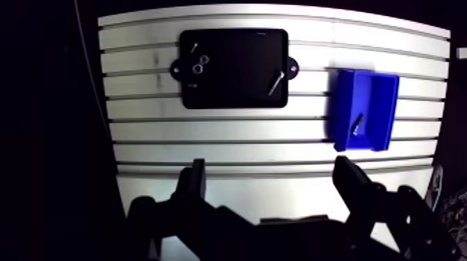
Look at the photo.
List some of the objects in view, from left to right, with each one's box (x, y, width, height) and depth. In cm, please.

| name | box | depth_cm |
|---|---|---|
| black plastic tray | [170, 28, 129, 81] | 49.0 |
| small metal screw | [192, 64, 11, 11] | 49.1 |
| blue plastic bin | [333, 70, 66, 81] | 50.7 |

